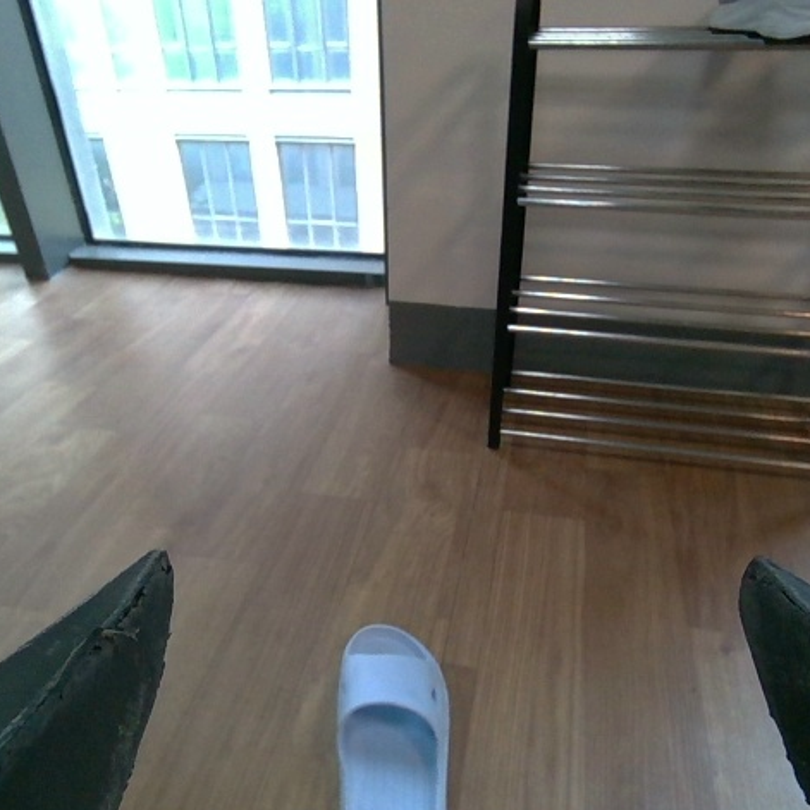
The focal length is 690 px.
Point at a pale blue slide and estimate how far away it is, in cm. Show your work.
Location: (394, 704)
Endpoints: (337, 724), (447, 724)
Apparent size = 447 - 337 = 110 px
True size ~ 9.9 cm
Distance from the camera = focal length * true size / apparent size = 690 * 9.9 / 110 = 62.1 cm
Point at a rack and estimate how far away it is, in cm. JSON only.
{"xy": [559, 408], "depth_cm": 112.0}
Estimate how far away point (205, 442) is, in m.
1.028
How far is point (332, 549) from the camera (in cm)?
83.4
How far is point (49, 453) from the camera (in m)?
1.008
